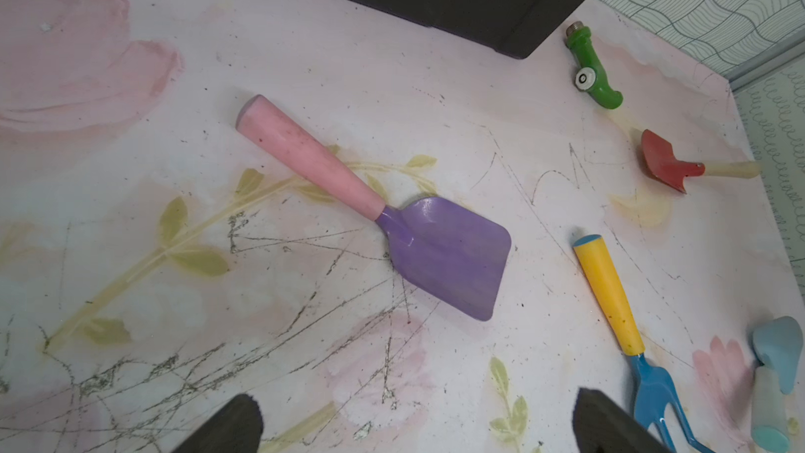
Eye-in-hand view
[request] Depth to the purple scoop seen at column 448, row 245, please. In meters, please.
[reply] Roughly 0.249 meters.
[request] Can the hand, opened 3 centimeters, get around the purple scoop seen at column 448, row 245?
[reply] No.
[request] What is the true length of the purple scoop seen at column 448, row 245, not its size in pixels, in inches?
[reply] Roughly 3.9 inches.
